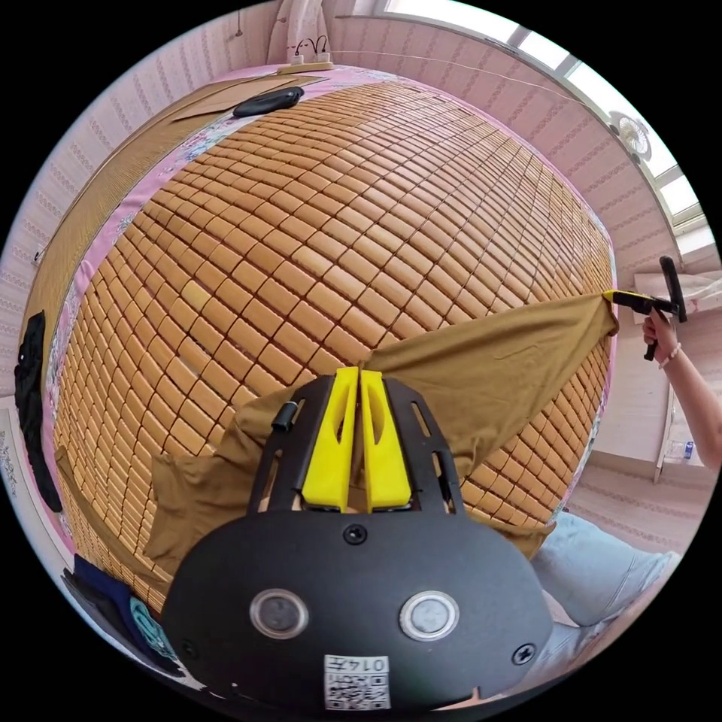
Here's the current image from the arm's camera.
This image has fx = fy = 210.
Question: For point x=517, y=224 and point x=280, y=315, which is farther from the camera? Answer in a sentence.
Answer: As for point x=517, y=224 and point x=280, y=315, the farther away is point x=517, y=224.

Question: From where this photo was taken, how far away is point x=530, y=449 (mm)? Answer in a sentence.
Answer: The distance between the lens and point x=530, y=449 is 213 millimetres.

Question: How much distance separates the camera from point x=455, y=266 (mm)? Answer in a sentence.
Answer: The range from the camera to point x=455, y=266 is 216 millimetres.

